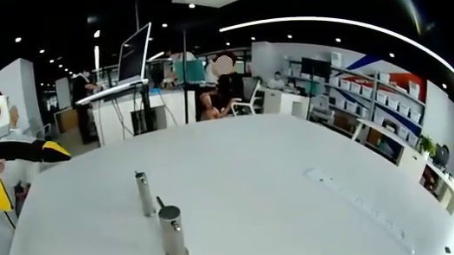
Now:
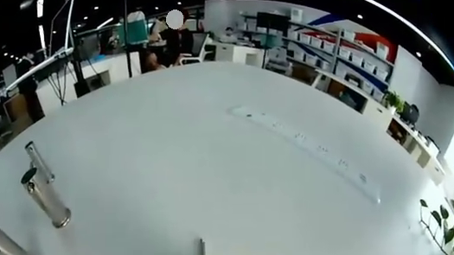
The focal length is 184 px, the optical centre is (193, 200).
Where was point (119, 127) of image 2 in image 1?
[215, 175]
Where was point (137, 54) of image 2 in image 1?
[193, 93]
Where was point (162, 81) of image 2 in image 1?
[236, 132]
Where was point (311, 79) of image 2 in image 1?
[352, 129]
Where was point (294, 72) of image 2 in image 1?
[336, 120]
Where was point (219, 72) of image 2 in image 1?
[282, 127]
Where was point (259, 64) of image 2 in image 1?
[304, 112]
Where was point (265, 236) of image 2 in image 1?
out of view
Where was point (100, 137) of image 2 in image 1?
[197, 181]
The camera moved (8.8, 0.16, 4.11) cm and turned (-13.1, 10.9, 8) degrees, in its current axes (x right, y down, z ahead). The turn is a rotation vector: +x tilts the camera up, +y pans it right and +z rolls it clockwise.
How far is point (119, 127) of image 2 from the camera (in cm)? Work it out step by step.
In image 1: (215, 175)
Lens distortion: too large to triangulate
Depth: about 27.1 cm
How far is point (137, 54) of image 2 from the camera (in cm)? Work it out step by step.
In image 1: (193, 93)
Lens distortion: too large to triangulate
Depth: about 147.1 cm
